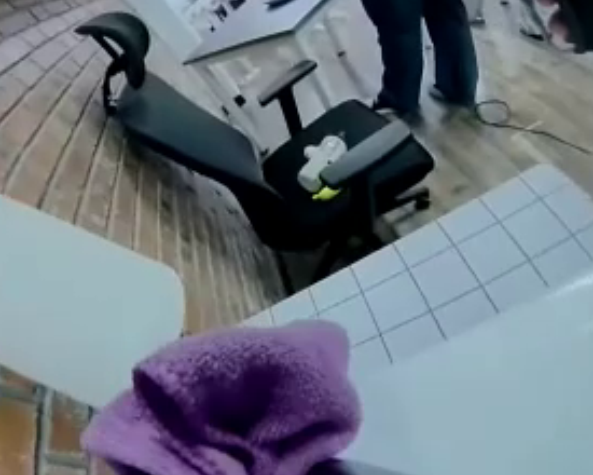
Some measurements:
The spot at pixel (x=281, y=3) or the spot at pixel (x=85, y=378): which one is farther away from the camera? The spot at pixel (x=281, y=3)
Depth to the spot at pixel (x=33, y=165), please. 409mm
Work out how far the spot at pixel (x=119, y=268) is from the camera's viewpoint. 250mm
in the picture how much farther away the spot at pixel (x=408, y=201) is than the spot at pixel (x=249, y=152) 295mm
